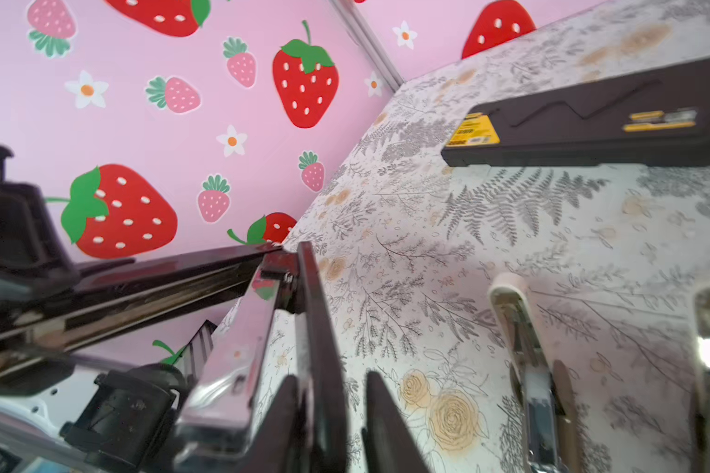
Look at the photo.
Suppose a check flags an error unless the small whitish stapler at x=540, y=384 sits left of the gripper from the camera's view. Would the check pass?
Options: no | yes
no
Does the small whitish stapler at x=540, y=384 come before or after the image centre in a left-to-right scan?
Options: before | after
after
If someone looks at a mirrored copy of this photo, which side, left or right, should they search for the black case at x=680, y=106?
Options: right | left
left
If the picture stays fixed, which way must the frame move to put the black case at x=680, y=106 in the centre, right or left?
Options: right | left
right
